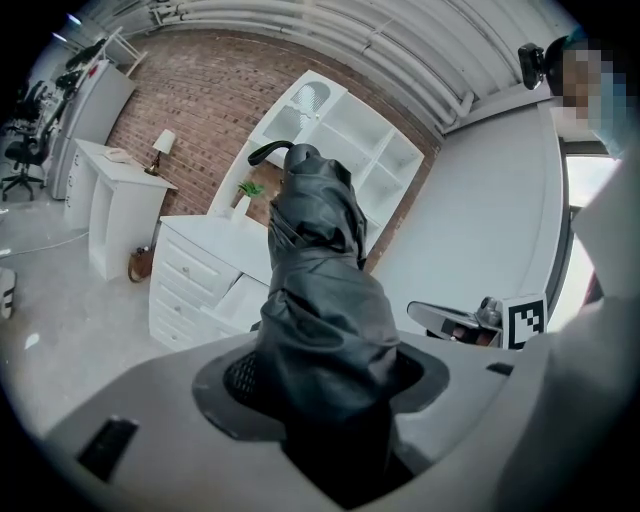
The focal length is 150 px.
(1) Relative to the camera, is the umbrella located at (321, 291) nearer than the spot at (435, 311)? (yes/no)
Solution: Yes.
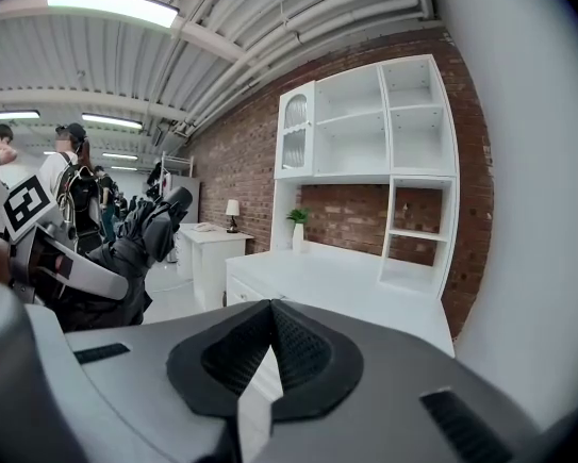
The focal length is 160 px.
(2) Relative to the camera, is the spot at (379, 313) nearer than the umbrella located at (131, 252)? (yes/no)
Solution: No.
